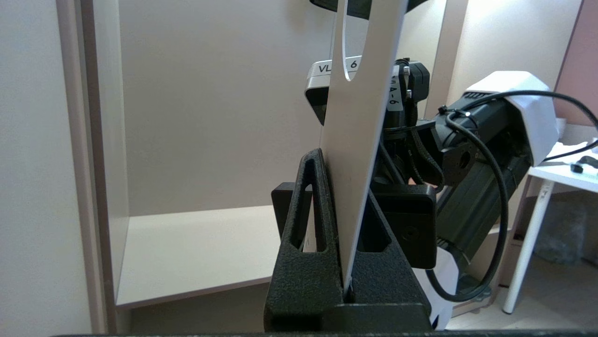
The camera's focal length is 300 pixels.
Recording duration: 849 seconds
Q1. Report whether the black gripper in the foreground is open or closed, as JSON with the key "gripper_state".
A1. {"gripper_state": "closed"}

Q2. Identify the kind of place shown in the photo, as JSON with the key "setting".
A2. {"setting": "indoor room"}

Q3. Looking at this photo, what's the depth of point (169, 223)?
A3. 1008 millimeters

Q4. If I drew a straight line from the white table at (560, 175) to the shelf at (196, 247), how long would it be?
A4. 1212 millimeters

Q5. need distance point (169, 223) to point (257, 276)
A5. 388 millimeters

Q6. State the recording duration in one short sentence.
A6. The recording duration is 849 seconds.

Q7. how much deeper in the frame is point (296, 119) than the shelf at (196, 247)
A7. 231 millimeters

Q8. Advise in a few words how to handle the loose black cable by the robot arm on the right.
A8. Keep it from snagging.

